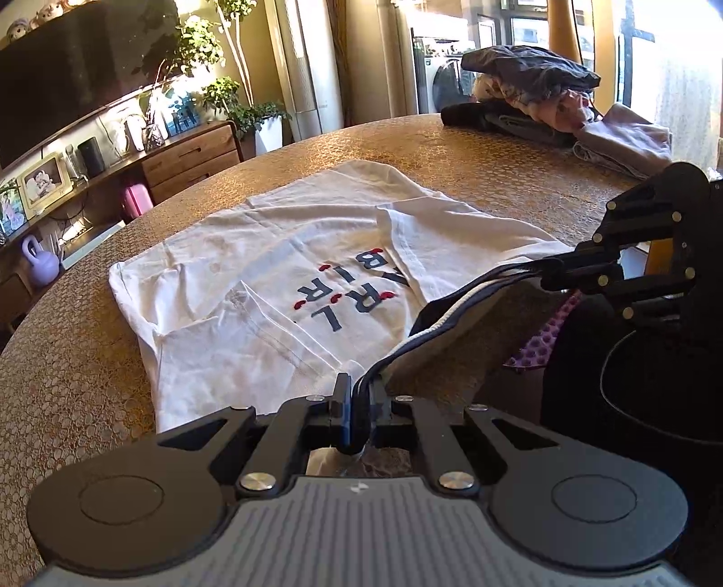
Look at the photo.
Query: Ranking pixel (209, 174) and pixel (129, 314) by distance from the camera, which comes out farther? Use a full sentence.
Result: In this photo, of pixel (209, 174) and pixel (129, 314), the more distant one is pixel (209, 174).
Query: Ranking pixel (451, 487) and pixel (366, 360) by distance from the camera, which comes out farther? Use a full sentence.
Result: In this photo, of pixel (451, 487) and pixel (366, 360), the more distant one is pixel (366, 360).
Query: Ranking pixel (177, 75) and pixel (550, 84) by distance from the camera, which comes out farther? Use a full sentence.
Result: In this photo, of pixel (177, 75) and pixel (550, 84), the more distant one is pixel (177, 75).
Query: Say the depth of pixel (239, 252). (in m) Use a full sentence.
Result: In this image, the depth of pixel (239, 252) is roughly 0.36 meters.
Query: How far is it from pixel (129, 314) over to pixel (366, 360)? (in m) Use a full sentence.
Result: Taking depth into account, pixel (129, 314) and pixel (366, 360) are 0.22 meters apart.
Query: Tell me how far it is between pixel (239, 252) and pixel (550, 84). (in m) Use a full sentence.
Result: The Euclidean distance from pixel (239, 252) to pixel (550, 84) measures 0.61 meters.
